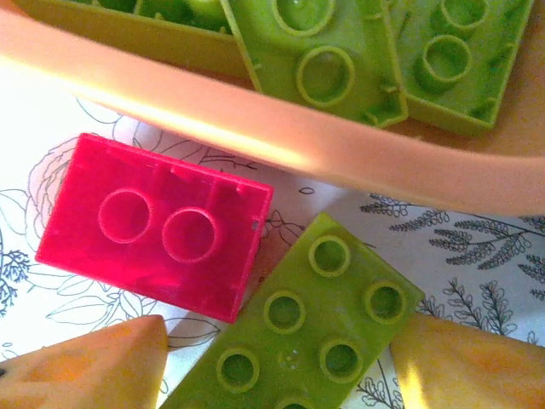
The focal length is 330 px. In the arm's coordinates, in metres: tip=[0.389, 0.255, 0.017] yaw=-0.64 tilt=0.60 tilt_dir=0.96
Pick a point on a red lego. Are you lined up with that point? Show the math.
Red lego: pixel (153, 225)
Spot straight below the gripper: (279, 331)
Gap right in the picture ≈ -0.029 m
Gap up in the picture ≈ 0.029 m
Picture right, in the arm's axes = (cos(yaw), sin(yaw)) = (cos(-0.64), sin(-0.64)) = (0.802, -0.597)
Picture up, in the arm's axes = (-sin(yaw), cos(yaw)) = (0.597, 0.802)
Move = gap right × picture right + gap up × picture up = -0.029 × (0.802, -0.597) + 0.029 × (0.597, 0.802) = (-0.006, 0.041) m
New position = tip + move = (0.389, 0.255) + (-0.006, 0.041) = (0.383, 0.296) m
Length of the move = √((-0.006)² + 0.041²) = 0.041 m
Lined up (within 0.02 m)? 0.041 ≥ 0.02, so no
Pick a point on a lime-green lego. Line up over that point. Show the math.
Lime-green lego: pixel (306, 332)
Spot straight below the gripper: (279, 331)
Gap right in the picture ≈ 0.007 m
Gap up in the picture ≈ 0.003 m
Picture right, in the arm's axes = (cos(yaw), sin(yaw)) = (cos(-0.64), sin(-0.64)) = (0.802, -0.597)
Picture up, in the arm's axes = (-sin(yaw), cos(yaw)) = (0.597, 0.802)
Move = gap right × picture right + gap up × picture up = 0.007 × (0.802, -0.597) + 0.003 × (0.597, 0.802) = (0.007, -0.002) m
New position = tip + move = (0.389, 0.255) + (0.007, -0.002) = (0.396, 0.253) m
Length of the move = √(0.007² + (-0.002)²) = 0.007 m
Lined up before moving (within 0.02 m)? 0.007 < 0.02, so yes
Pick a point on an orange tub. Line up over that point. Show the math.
Orange tub: pixel (255, 128)
Spot straight below the gripper: (279, 331)
Gap right in the picture ≈ -0.001 m
Gap up in the picture ≈ 0.034 m
Picture right, in the arm's axes = (cos(yaw), sin(yaw)) = (cos(-0.64), sin(-0.64)) = (0.802, -0.597)
Picture up, in the arm's axes = (-sin(yaw), cos(yaw)) = (0.597, 0.802)
Move = gap right × picture right + gap up × picture up = -0.001 × (0.802, -0.597) + 0.034 × (0.597, 0.802) = (0.019, 0.028) m
New position = tip + move = (0.389, 0.255) + (0.019, 0.028) = (0.408, 0.283) m
Length of the move = √(0.019² + 0.028²) = 0.034 m
Lined up before moving (within 0.02 m)? 0.034 ≥ 0.02, so no
